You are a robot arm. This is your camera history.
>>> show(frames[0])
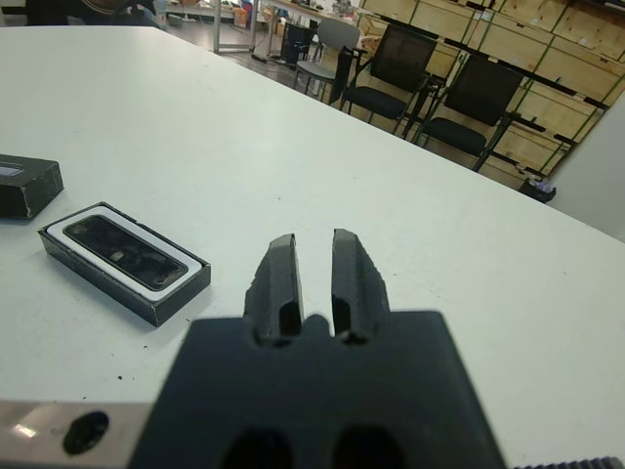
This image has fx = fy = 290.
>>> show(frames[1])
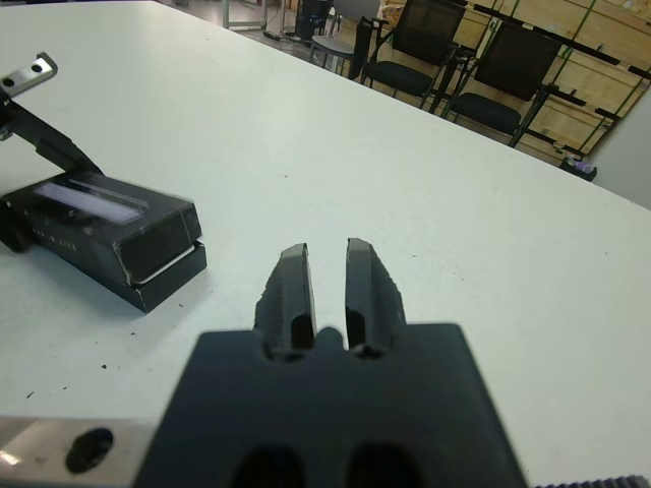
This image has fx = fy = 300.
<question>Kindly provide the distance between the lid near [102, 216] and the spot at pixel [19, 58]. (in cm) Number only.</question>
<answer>43.5</answer>
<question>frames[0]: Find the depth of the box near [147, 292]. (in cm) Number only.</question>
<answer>17.8</answer>
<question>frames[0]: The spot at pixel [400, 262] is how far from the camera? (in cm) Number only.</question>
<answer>30.2</answer>
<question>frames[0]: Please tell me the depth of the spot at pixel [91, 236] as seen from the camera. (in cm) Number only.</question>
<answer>19.9</answer>
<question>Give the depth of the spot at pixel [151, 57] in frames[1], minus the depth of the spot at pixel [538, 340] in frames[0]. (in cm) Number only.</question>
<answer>19.0</answer>
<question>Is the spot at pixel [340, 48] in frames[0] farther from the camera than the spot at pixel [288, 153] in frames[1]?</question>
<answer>yes</answer>
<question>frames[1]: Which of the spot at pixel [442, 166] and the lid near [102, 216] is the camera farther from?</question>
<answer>spot at pixel [442, 166]</answer>
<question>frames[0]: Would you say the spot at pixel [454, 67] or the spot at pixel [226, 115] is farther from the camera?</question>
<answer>spot at pixel [454, 67]</answer>
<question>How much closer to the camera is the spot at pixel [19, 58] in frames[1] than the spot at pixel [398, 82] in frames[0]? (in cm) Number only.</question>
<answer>192.5</answer>
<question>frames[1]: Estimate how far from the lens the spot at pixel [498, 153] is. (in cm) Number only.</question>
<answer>49.7</answer>
